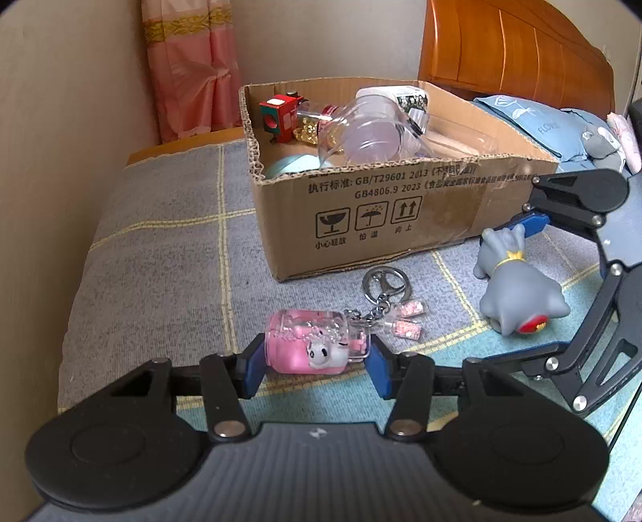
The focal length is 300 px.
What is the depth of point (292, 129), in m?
0.292
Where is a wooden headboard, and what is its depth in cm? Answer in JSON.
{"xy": [518, 53], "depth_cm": 79.0}
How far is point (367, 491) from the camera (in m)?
0.040
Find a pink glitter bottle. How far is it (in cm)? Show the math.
Pixel: (304, 341)
Opposite edges: (315, 373), (318, 311)
Size in the image = √((318 − 315)² + (373 − 311)²) = 62 px
Physical size ≈ 3.1 cm
Distance from the camera = focal length × physical size ÷ size in the image = 300 × 3.1 ÷ 62 = 15.0 cm
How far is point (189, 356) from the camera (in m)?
0.157
